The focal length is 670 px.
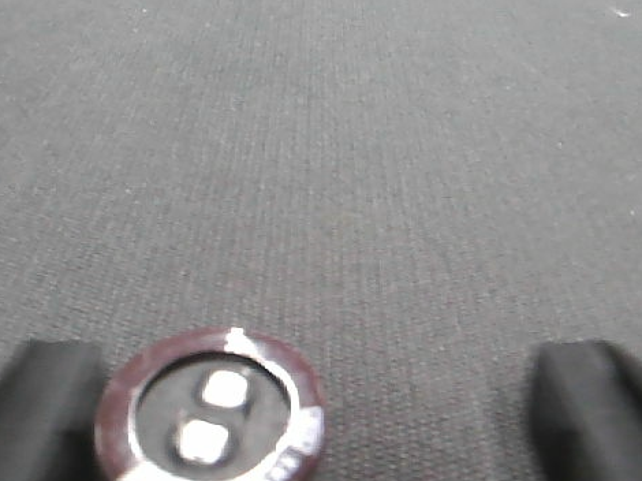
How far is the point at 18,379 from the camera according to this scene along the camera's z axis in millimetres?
90

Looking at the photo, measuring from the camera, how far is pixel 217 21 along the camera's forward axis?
10.60 inches

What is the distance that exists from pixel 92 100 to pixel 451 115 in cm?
12.1

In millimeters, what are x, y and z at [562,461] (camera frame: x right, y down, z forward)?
(31, 28, 89)

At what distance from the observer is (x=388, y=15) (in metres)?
0.302

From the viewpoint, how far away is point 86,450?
8.6 centimetres

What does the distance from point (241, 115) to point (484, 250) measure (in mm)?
89

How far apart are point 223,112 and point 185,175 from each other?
1.49 inches

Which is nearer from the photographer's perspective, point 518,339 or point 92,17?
point 518,339

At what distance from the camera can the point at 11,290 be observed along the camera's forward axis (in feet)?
0.477

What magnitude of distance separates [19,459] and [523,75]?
24.7cm

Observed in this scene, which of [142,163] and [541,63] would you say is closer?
[142,163]

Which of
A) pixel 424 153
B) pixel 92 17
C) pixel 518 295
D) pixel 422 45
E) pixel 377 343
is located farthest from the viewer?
pixel 422 45

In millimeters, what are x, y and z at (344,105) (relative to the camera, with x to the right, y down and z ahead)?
(8, -47, 231)

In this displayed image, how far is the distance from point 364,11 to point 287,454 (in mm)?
257

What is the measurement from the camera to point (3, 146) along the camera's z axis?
0.603ft

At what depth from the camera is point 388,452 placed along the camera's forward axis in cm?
13.0

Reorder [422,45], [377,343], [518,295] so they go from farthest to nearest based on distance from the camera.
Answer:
[422,45] → [518,295] → [377,343]

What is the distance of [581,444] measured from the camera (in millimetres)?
85

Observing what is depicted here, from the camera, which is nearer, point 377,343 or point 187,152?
point 377,343

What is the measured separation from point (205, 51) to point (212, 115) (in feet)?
0.149

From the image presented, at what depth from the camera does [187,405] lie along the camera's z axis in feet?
0.279

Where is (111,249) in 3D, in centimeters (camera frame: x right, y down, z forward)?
(-4.9, 0.2, 16.0)
